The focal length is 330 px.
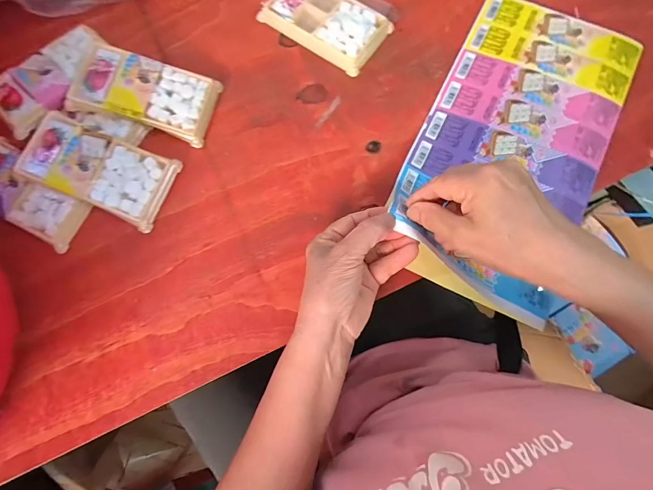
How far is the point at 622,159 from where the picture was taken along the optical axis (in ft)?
1.09

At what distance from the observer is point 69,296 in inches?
12.21

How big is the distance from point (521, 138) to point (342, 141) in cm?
18.1

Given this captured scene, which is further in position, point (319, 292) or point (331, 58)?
point (331, 58)

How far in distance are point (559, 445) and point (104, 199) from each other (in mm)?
401

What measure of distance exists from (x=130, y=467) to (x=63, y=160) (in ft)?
2.50

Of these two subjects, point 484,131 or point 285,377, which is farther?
point 484,131

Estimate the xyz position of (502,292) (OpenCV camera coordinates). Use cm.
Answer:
(15.9, 4.3, 29.5)

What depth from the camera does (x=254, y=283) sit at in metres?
0.32

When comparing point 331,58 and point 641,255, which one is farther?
point 641,255

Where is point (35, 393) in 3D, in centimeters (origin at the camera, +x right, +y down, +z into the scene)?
(-26.3, 13.4, 29.6)

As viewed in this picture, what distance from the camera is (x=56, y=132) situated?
0.32m

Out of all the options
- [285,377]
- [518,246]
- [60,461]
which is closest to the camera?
[518,246]

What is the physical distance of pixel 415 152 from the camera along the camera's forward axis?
0.33m

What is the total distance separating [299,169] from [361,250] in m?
0.13

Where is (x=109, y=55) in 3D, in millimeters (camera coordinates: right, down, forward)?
(-220, -193, 333)

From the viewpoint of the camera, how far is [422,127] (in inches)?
13.56

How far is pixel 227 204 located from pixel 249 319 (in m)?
0.12

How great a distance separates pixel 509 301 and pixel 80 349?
39.5 cm

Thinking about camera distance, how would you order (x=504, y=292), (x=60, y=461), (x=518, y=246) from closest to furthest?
(x=518, y=246)
(x=504, y=292)
(x=60, y=461)

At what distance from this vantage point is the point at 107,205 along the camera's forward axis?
12.50 inches

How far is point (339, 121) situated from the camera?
1.164ft

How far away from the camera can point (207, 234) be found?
1.100 ft
